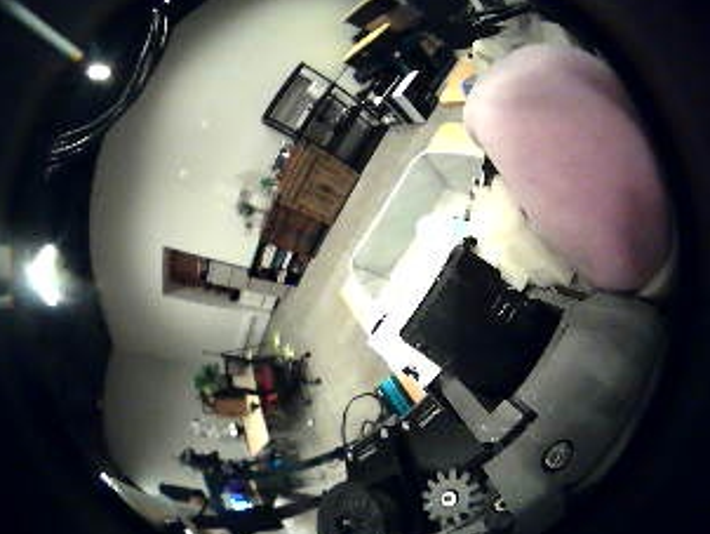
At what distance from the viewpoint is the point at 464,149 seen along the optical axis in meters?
0.422

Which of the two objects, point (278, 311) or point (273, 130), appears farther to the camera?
point (278, 311)

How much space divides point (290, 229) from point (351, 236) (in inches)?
34.53

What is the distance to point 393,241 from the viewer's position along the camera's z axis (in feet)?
1.547

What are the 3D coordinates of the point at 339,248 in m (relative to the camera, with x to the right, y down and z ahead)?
(-0.191, -0.236, 2.199)

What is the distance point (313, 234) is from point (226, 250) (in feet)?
4.296

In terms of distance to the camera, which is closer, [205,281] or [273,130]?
[273,130]

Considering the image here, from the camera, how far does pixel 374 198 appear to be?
1.912 m

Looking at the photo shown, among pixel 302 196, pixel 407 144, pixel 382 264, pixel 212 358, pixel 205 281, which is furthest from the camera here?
pixel 212 358

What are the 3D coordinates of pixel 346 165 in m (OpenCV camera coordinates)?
(-0.112, -1.438, 2.293)

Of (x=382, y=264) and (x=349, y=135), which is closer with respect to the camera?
(x=382, y=264)

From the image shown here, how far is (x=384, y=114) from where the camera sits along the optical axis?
73.46 inches

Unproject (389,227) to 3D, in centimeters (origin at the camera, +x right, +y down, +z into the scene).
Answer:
(8.7, -10.1, 43.7)

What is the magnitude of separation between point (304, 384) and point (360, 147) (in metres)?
3.506

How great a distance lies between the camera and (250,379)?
186.3cm

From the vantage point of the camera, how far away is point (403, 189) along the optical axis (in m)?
0.392

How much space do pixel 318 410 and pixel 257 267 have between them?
7.014 ft

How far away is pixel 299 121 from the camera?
1.638 meters

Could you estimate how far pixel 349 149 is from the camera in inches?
90.58

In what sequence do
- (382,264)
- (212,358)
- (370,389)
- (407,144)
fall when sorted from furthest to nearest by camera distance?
(212,358), (407,144), (370,389), (382,264)

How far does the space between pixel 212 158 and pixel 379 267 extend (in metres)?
2.471

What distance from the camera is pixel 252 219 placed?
2.133 m

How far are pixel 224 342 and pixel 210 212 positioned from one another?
2733 mm
